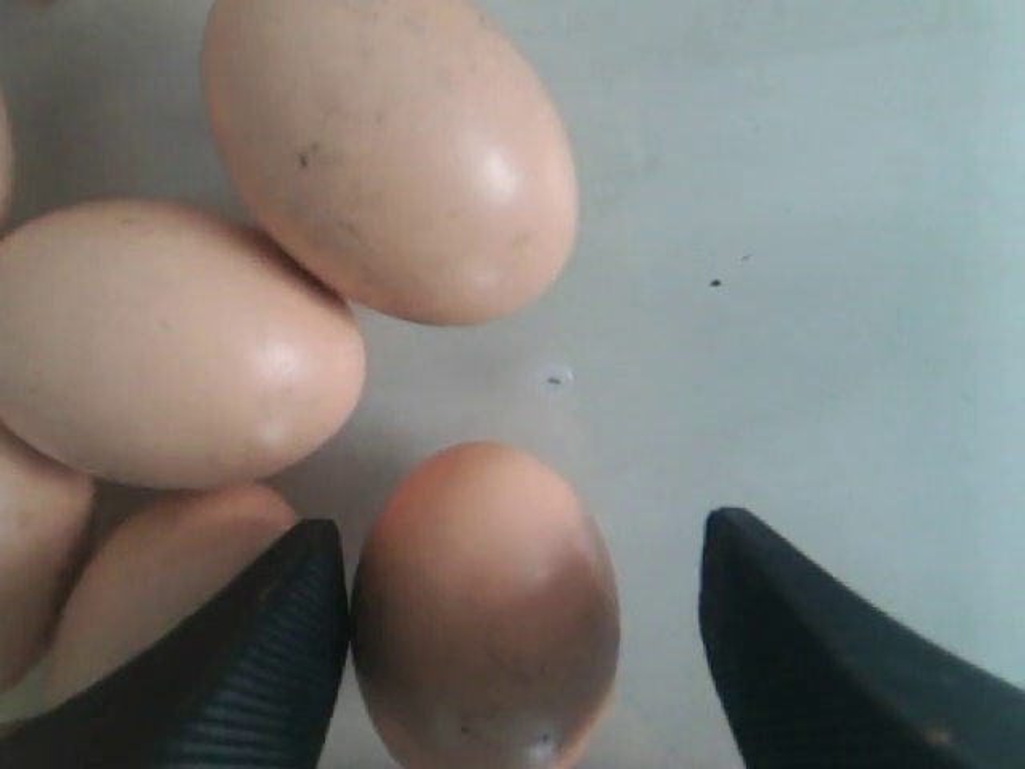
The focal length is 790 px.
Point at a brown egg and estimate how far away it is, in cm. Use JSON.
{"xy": [486, 604], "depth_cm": 10.2}
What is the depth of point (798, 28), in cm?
13.7
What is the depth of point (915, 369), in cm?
15.0
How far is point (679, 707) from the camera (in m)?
0.166
